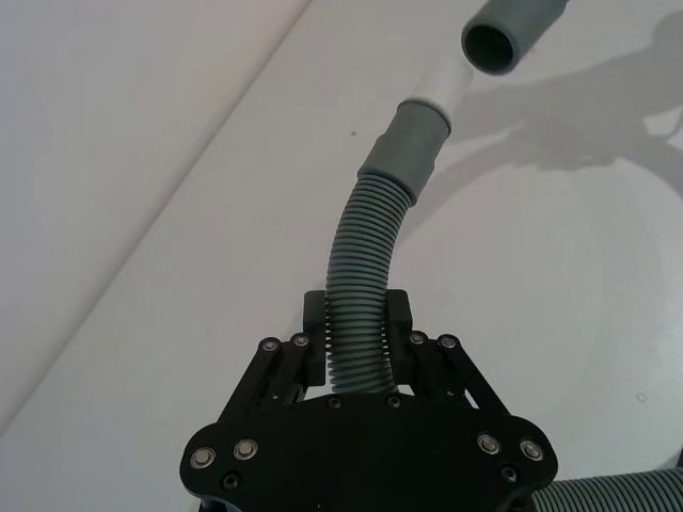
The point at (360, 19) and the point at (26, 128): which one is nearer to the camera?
The point at (26, 128).
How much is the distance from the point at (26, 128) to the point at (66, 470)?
Best guess: 0.262m.
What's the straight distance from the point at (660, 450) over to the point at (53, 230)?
Roughly 0.442m in a straight line.
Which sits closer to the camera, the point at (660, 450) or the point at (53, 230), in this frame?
That would be the point at (660, 450).
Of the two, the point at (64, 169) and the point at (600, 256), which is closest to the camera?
The closer one is the point at (600, 256).
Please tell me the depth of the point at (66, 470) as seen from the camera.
About 0.327m.
